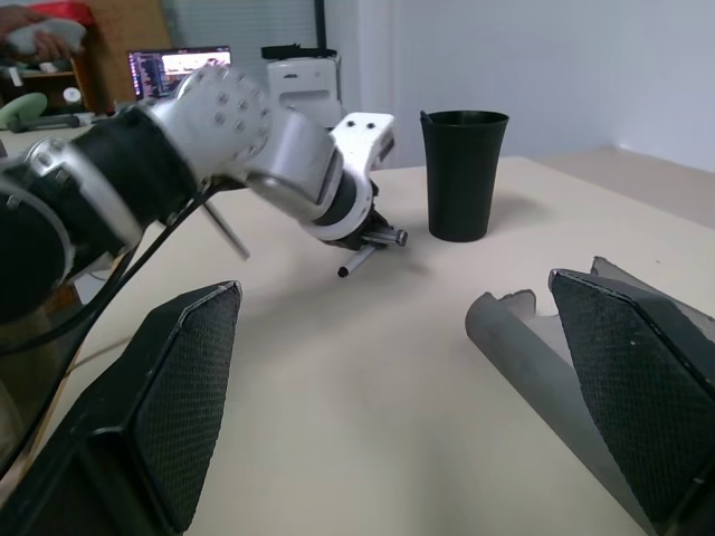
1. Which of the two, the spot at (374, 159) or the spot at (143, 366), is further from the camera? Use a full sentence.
Of the two, the spot at (374, 159) and the spot at (143, 366), the farther is the spot at (374, 159).
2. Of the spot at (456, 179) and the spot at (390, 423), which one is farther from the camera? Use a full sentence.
Looking at the spot at (390, 423) and the spot at (456, 179), the one further back is the spot at (456, 179).
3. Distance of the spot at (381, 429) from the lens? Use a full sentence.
Seen from the camera, the spot at (381, 429) lies at a depth of 9.4 inches.
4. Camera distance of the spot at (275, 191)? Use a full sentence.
The distance between the lens and the spot at (275, 191) is 11.0 inches.
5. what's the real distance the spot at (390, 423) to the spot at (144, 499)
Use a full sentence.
The spot at (144, 499) lies at a distance from the spot at (390, 423) of about 7.7 inches.
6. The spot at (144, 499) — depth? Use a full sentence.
The spot at (144, 499) is at a depth of 2.4 inches.
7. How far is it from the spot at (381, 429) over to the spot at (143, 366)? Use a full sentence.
Going straight from the spot at (381, 429) to the spot at (143, 366) covers 7.7 inches.
